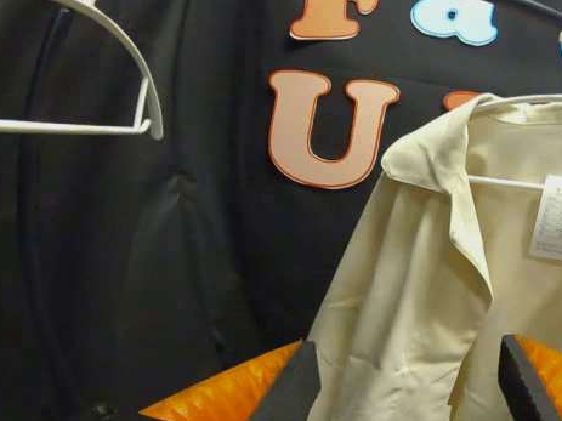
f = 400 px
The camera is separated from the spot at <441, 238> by 34 cm.
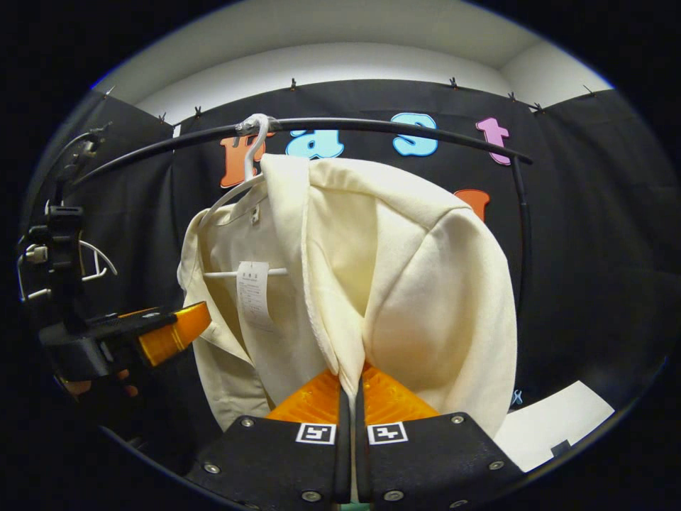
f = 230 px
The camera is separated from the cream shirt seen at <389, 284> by 13 cm.
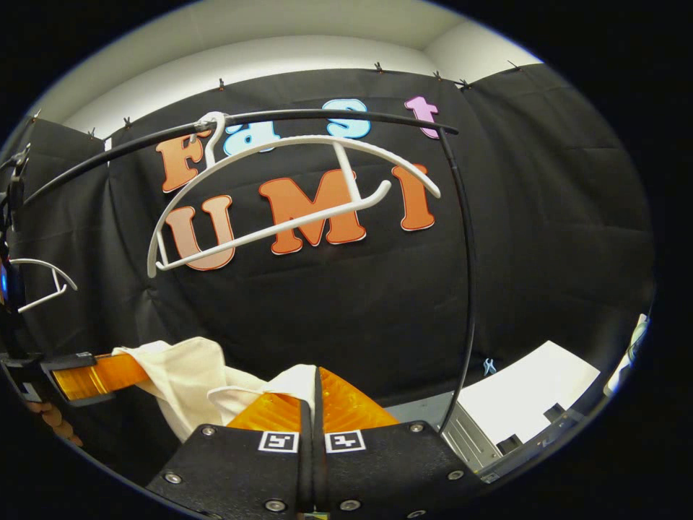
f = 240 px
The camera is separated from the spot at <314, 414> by 9 cm.
